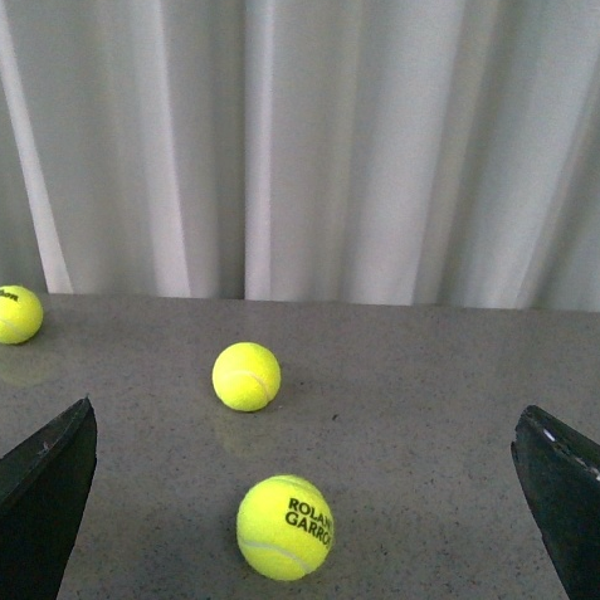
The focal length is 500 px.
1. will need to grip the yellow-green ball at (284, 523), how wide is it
0.065 m
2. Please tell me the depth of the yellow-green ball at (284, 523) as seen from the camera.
About 0.320 m from the camera.
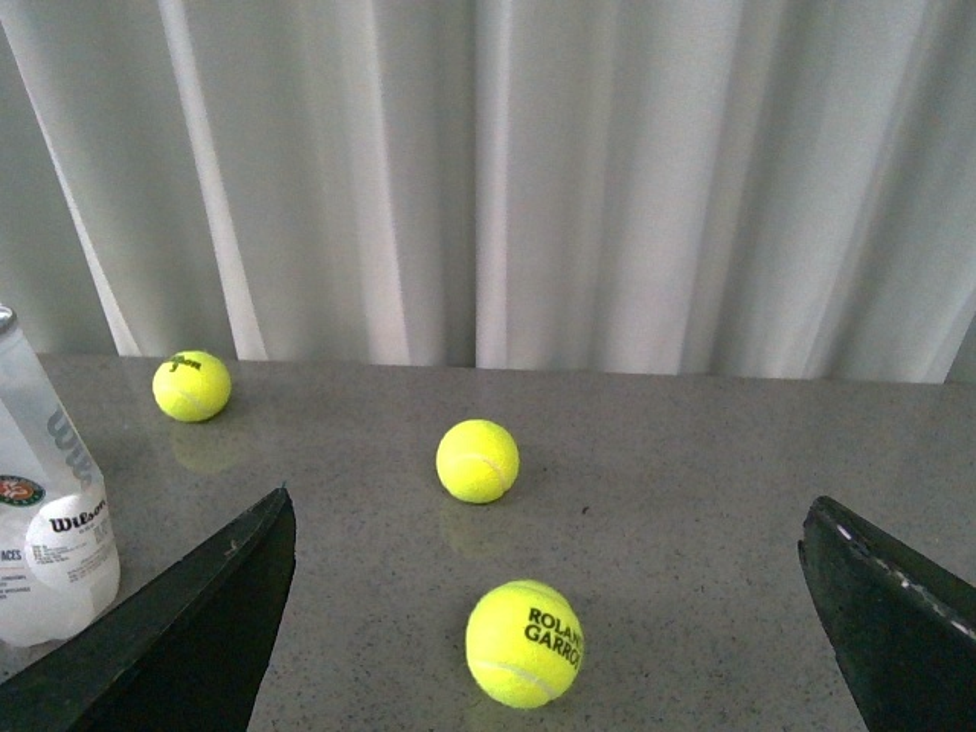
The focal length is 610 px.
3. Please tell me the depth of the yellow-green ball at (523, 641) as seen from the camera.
About 0.320 m from the camera.
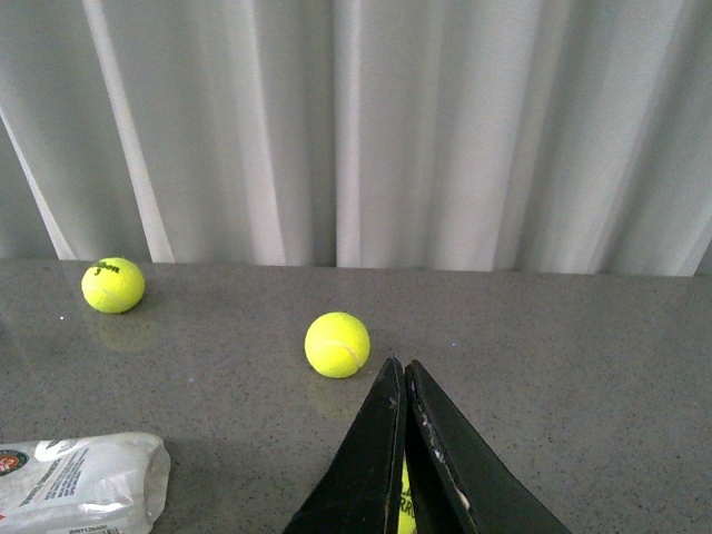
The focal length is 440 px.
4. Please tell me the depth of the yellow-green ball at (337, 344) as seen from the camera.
About 0.435 m from the camera.
